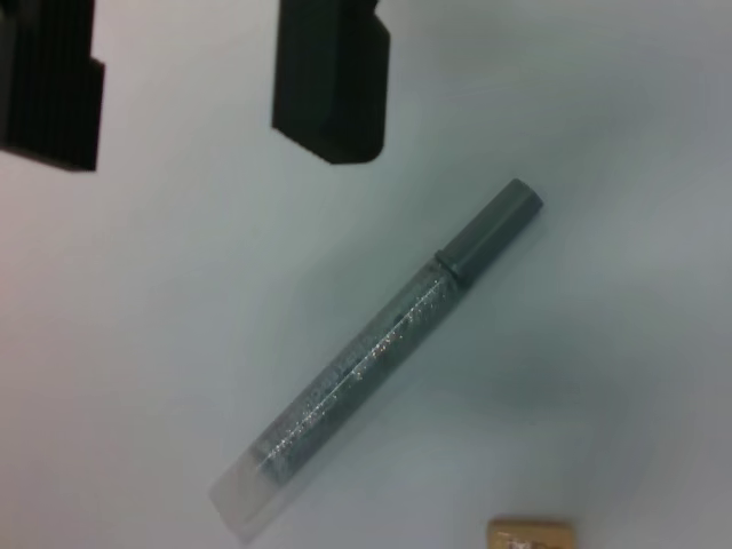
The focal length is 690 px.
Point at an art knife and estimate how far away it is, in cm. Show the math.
Pixel: (376, 359)
Endpoints: (223, 517), (527, 185)
Apparent size = √((527 - 223)² + (517 - 185)²) = 450 px
True size ≈ 13.3 cm
Depth = focal length × true size / apparent size = 690 × 13.3 / 450 = 20.4 cm
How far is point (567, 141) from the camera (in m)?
0.204
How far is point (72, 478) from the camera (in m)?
0.224
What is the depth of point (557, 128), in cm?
20.5
